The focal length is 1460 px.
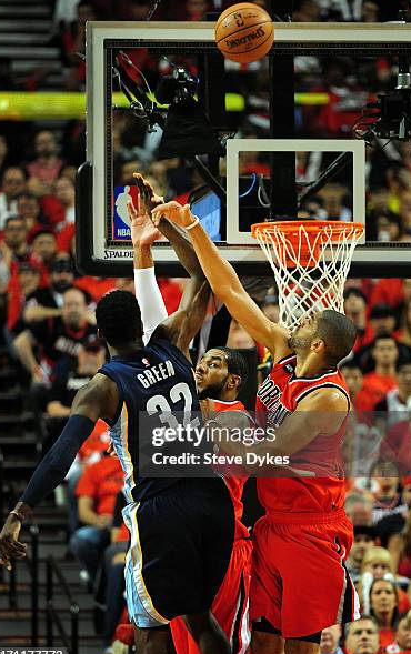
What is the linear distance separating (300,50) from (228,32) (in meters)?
0.49

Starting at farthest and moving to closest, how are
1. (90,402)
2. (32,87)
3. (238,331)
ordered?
(32,87)
(238,331)
(90,402)

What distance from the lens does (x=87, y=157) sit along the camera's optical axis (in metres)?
6.93

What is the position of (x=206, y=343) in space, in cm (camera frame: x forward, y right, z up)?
(738, 0, -8)

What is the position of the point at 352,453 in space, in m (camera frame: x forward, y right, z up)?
(8.04, 0.81, -0.70)

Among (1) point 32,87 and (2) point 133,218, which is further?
(1) point 32,87

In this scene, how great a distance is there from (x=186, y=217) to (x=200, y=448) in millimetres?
994

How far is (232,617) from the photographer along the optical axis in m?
6.30

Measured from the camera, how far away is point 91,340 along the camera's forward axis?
436 inches

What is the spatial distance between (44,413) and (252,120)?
159 inches

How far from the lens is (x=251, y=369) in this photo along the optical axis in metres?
7.12

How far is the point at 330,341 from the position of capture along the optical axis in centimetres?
629

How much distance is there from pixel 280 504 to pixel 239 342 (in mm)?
3802

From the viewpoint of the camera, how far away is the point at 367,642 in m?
8.64

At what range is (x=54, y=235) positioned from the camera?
12.4m

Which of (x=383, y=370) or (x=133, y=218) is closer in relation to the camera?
(x=133, y=218)

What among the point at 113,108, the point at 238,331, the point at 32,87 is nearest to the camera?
the point at 113,108

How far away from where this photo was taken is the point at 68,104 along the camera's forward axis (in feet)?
46.6

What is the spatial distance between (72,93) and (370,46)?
7609mm

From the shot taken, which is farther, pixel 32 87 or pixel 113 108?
pixel 32 87

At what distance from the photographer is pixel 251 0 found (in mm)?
13970

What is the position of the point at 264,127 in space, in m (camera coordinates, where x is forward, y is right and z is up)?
(13.64, 0.55, 1.86)

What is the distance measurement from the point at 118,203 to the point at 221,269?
846 millimetres
